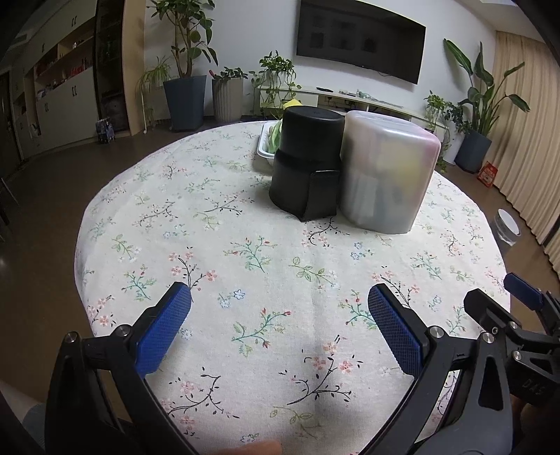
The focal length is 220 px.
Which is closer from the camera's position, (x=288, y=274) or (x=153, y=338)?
(x=153, y=338)

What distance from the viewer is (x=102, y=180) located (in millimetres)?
1160

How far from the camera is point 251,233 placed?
229 mm

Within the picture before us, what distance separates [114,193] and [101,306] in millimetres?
199

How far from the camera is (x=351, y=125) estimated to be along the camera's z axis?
0.670 feet

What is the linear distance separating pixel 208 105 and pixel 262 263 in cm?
223.1

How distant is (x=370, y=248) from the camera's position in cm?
22.4

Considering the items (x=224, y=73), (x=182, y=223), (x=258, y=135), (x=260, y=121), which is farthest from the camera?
(x=224, y=73)

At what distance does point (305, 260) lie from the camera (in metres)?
0.207

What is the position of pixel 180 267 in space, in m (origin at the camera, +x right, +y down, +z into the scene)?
(-0.092, 0.042, 0.187)

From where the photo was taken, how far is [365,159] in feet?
0.647

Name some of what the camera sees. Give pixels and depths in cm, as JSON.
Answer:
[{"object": "black container", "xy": [308, 165], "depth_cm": 21.8}, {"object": "frosted translucent container", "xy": [387, 175], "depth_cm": 19.4}, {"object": "round table", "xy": [196, 245], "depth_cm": 21.0}]

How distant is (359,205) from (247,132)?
0.344 meters

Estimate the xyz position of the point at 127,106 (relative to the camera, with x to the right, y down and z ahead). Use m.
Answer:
(-1.549, -1.204, 1.573)

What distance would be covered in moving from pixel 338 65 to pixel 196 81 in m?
1.350

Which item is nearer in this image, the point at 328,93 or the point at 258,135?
the point at 258,135

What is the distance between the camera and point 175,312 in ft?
0.295

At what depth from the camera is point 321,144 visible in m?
0.205
